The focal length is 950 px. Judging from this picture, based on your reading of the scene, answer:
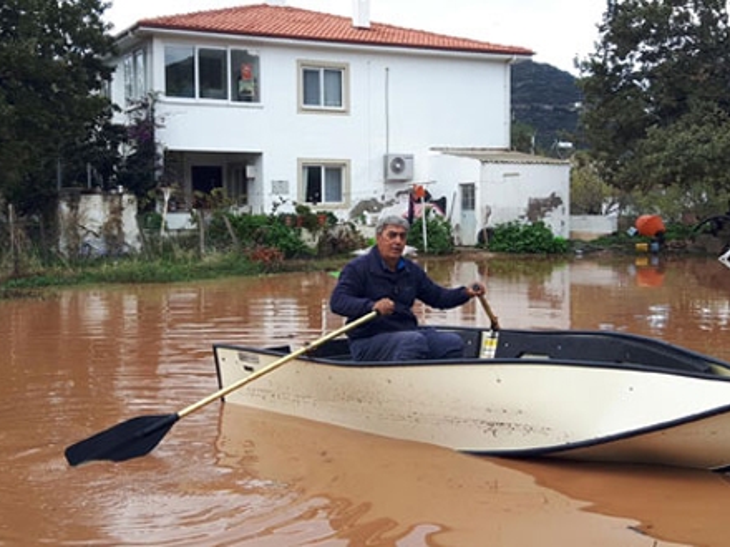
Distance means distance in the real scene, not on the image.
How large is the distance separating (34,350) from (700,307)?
29.2 ft

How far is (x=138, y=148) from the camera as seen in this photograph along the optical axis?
910 inches

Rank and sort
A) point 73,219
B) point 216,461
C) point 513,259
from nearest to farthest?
1. point 216,461
2. point 73,219
3. point 513,259

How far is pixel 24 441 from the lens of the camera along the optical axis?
6424 mm

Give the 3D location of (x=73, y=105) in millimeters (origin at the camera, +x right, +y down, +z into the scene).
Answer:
(-6343, -3670, 20837)

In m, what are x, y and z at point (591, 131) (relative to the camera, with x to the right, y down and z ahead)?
(6.42, -4.02, 26.87)

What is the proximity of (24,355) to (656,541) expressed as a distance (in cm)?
726

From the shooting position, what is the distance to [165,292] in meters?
15.8

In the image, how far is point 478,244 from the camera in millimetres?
25674

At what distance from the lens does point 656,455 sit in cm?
532

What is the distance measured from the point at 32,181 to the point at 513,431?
19.4 meters

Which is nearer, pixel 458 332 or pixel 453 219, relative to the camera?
pixel 458 332

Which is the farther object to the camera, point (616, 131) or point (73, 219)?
point (616, 131)

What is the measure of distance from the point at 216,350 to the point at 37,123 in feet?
46.6

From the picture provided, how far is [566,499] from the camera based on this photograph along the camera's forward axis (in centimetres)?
509

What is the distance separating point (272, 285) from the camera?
16.9m

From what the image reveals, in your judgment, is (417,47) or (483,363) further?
(417,47)

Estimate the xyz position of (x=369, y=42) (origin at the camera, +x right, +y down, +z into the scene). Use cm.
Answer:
(11, -621, 2555)

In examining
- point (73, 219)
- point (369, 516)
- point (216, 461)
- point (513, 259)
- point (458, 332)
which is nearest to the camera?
point (369, 516)

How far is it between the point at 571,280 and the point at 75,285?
904 cm

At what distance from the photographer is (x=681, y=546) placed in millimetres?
4426

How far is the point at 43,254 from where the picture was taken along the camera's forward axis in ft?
59.1

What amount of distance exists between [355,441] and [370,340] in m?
0.69
